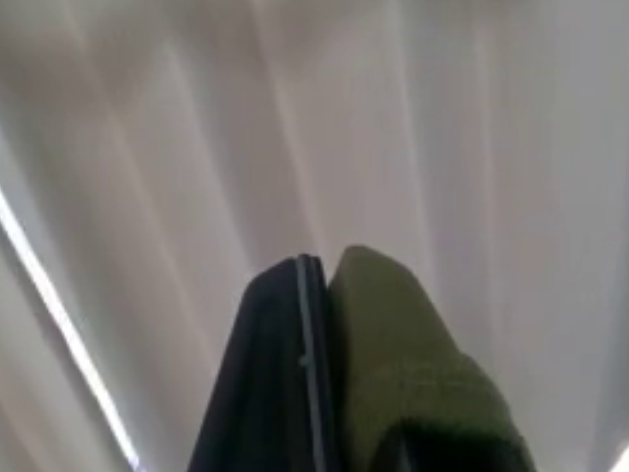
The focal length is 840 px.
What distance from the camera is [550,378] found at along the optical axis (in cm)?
104.8

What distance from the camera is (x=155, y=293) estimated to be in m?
0.875

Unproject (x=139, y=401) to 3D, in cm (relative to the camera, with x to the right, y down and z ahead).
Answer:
(-19.9, 18.6, 92.3)

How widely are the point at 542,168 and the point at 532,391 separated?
12.78 inches

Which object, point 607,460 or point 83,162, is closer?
point 83,162

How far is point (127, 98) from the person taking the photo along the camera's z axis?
0.736 metres

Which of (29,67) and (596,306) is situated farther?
(596,306)

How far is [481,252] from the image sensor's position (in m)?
0.921

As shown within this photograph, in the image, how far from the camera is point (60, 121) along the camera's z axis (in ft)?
2.423

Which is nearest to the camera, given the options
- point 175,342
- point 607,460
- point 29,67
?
point 29,67

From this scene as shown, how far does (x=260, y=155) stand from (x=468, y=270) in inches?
10.79

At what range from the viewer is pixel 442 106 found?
798 millimetres

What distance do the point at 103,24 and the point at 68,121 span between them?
0.318ft

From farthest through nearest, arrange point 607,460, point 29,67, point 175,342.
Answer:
point 607,460 > point 175,342 > point 29,67

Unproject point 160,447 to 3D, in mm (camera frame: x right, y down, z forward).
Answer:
(-185, 251, 971)

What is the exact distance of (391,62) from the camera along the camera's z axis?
745 mm

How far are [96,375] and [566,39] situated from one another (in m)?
0.569

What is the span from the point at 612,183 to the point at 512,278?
0.482ft

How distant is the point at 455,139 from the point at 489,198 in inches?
3.61

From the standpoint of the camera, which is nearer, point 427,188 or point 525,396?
point 427,188

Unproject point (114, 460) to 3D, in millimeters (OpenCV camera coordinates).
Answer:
(-239, 265, 960)

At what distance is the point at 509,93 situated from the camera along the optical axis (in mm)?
818

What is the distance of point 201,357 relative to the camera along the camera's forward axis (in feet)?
3.097
